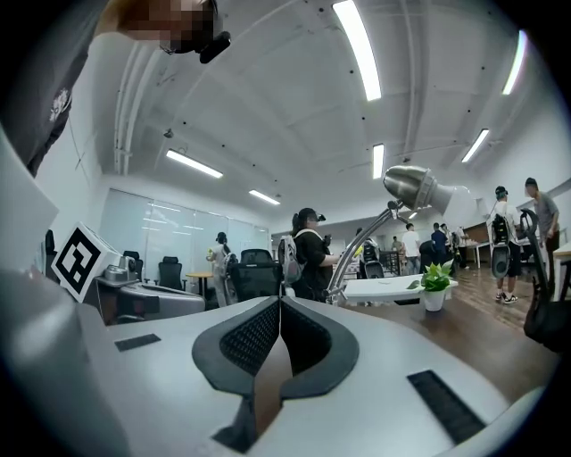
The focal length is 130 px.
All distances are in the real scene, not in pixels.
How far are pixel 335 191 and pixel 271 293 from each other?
13.550 ft

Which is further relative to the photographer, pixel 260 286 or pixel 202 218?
pixel 202 218

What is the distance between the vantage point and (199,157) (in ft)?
8.922

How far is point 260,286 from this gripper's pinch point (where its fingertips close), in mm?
1164

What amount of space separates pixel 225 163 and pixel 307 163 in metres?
2.189

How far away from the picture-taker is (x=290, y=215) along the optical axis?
16.719 ft

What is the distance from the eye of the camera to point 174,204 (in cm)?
260.2

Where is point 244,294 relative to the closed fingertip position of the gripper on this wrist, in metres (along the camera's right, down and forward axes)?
(-0.359, 0.552, 1.030)

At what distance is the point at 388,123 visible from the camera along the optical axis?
193.4 cm

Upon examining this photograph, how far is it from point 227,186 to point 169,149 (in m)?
2.205

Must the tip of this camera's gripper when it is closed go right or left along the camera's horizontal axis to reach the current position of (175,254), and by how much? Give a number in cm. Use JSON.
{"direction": "left", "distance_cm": 242.1}

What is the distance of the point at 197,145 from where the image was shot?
2.383 metres

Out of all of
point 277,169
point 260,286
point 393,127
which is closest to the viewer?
point 260,286

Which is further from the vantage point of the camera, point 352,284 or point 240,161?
point 240,161

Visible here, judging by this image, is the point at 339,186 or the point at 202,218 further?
the point at 339,186

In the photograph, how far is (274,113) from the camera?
6.693ft

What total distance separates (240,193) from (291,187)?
1.793 meters

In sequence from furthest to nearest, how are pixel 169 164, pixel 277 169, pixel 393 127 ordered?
pixel 277 169 → pixel 169 164 → pixel 393 127

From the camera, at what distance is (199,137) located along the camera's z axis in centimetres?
226.7

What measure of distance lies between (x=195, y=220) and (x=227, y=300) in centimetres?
210.9

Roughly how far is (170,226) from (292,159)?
11.054 ft

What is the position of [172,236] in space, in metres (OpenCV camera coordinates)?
(-2.504, 0.177, 2.498)

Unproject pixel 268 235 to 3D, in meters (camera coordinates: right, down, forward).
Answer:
(-0.629, 0.233, 5.022)

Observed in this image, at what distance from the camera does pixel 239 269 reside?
1.163 m

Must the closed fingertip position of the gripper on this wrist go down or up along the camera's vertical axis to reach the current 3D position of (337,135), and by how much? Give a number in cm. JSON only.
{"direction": "up", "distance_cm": 210.5}

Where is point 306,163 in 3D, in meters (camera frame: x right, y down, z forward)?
(0.596, -1.800, 3.475)

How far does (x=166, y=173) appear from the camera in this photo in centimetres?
244.4
